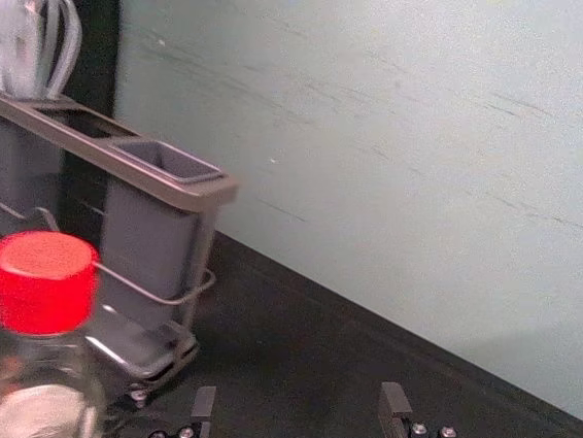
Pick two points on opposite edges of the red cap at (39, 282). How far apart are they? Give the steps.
True size: about 3.3 cm
Opposite edges: (38, 334), (42, 231)
Size in the image = sqrt((42 - 38)^2 + (334 - 231)^2) = 103 px
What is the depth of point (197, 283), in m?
0.288
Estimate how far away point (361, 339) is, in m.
0.444
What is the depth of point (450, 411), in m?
0.387
